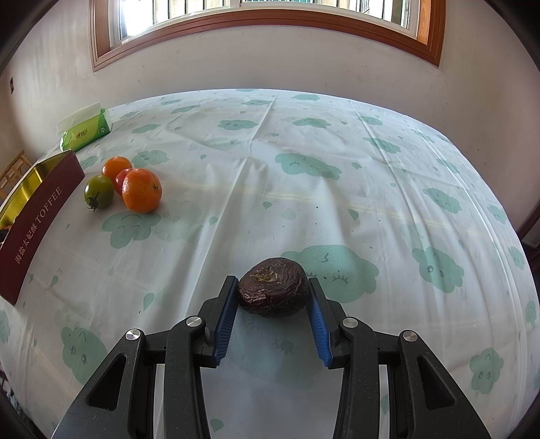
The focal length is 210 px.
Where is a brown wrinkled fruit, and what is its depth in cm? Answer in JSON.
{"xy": [274, 288], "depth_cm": 10.0}
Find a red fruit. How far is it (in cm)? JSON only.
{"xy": [118, 180], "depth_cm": 16.4}
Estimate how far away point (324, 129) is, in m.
0.286
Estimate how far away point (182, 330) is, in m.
0.071
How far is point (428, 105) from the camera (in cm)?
51.6
